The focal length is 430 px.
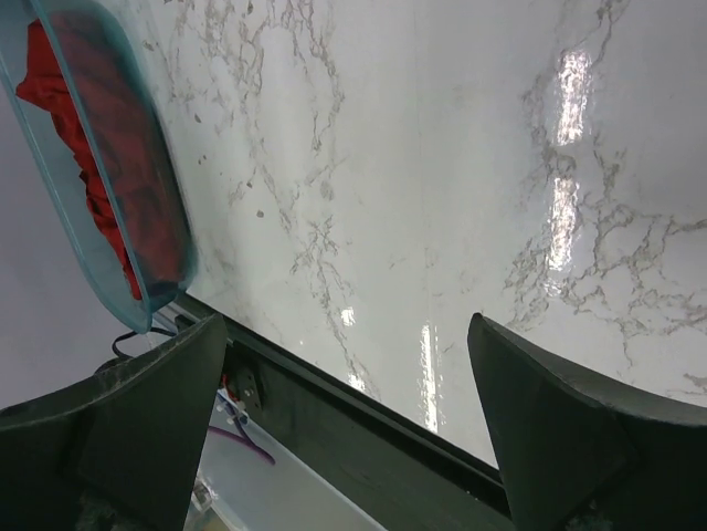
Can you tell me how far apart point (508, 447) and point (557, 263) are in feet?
0.356

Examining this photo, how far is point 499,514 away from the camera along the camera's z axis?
28.7cm

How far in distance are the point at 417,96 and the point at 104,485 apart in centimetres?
20.1

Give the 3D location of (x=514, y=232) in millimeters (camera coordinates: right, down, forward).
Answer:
(77, -16, 205)

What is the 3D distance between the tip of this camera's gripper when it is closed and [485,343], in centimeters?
4.6

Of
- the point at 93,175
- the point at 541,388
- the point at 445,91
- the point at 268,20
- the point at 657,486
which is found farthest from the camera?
the point at 93,175

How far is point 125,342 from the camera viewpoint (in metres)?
0.774

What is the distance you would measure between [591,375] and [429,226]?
15.5 cm

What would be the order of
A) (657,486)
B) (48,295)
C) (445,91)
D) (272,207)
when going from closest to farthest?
(657,486) → (445,91) → (272,207) → (48,295)

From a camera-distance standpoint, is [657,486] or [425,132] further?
[425,132]

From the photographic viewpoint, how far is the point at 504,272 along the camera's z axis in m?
0.217

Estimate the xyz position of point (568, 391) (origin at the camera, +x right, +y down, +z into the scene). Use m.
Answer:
(0.042, 0.024, 0.084)

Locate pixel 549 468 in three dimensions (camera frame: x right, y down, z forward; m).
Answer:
(0.042, 0.043, 0.090)

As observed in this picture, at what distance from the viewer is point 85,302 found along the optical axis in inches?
28.14

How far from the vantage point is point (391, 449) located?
350 mm

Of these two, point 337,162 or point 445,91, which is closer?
point 445,91

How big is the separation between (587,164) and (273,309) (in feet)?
0.989

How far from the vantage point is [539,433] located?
95 mm

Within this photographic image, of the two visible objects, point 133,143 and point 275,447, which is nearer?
point 133,143

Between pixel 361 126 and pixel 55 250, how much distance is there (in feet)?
2.072

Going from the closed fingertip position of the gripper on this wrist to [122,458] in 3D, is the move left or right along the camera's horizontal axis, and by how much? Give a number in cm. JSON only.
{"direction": "left", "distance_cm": 4.3}

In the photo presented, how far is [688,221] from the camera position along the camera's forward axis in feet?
0.507

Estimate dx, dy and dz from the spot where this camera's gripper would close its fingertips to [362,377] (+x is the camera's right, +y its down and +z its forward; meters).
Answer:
(0.011, 0.068, 0.196)

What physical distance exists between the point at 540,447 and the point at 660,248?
0.113 meters

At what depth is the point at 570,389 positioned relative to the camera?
0.084 m

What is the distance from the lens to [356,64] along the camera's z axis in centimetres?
23.4

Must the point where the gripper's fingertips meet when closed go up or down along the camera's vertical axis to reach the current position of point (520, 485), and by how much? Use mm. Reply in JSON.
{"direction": "down", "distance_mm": 33}
